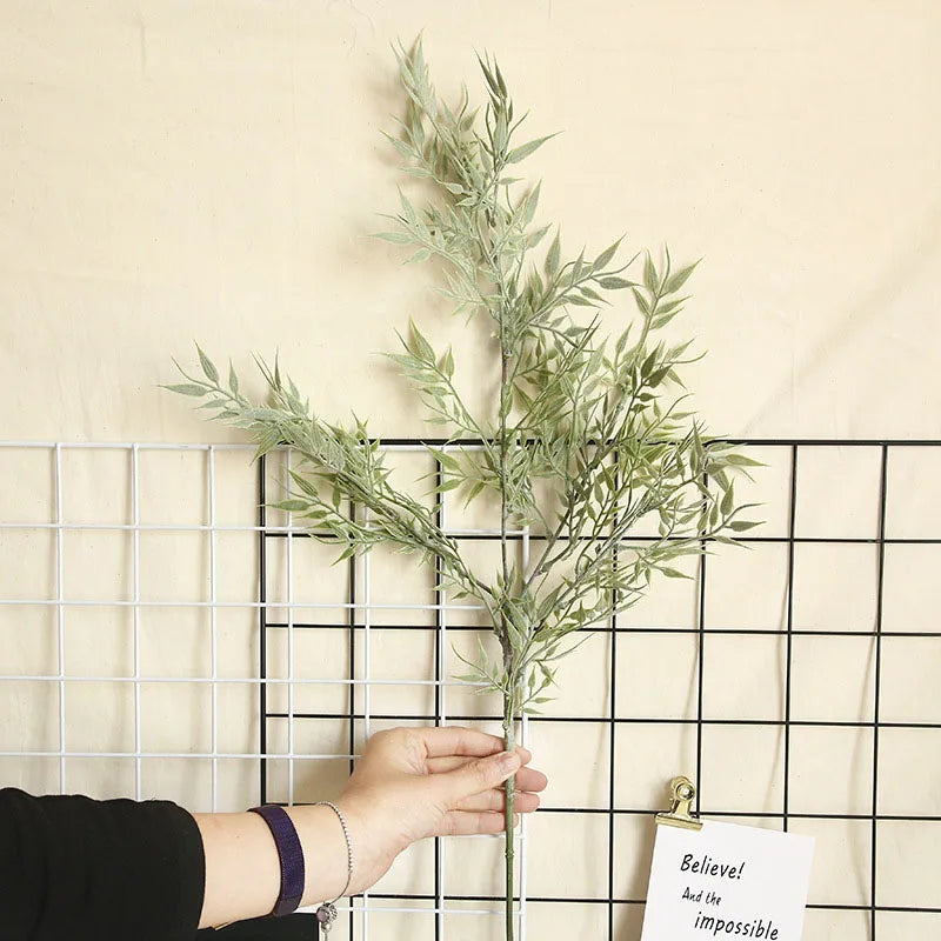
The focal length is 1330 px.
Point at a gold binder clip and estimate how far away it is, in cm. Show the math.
Location: (680, 806)
Opposite edges: (680, 778), (680, 826)
Apparent size = 826 − 778 = 48 px
Real size ≈ 2.6 cm
Depth = focal length × real size ÷ apparent size = 1330 × 2.6 ÷ 48 = 72.0 cm
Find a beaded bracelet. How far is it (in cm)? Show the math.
Location: (331, 906)
Opposite edges: (325, 934), (341, 811)
Apparent size = √((341 − 325)² + (934 − 811)²) = 124 px
Real size ≈ 6.8 cm
Depth = focal length × real size ÷ apparent size = 1330 × 6.8 ÷ 124 = 72.9 cm
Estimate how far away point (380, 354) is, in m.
0.73
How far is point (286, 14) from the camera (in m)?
0.72
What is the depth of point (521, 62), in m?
0.72
